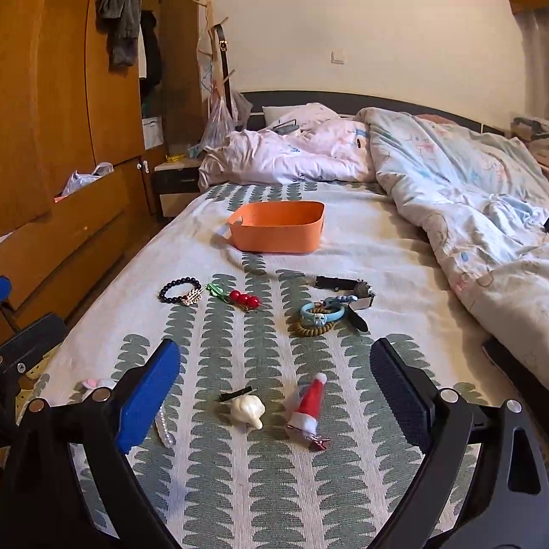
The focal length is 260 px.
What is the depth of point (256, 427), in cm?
22.8
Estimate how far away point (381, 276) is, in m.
0.44
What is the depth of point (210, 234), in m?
0.61
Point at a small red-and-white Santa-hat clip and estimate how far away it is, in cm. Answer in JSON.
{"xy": [308, 407], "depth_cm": 22.5}
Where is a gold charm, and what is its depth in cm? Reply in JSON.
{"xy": [191, 297], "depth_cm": 42.0}
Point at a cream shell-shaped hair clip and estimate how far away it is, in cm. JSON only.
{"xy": [247, 409], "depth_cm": 23.6}
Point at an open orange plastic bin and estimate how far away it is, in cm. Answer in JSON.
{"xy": [277, 231], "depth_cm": 49.8}
